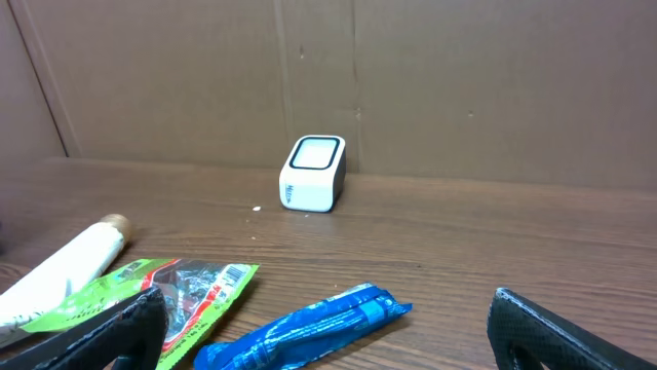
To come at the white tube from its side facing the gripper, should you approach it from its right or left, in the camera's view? right
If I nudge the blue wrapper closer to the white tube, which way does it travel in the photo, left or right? left
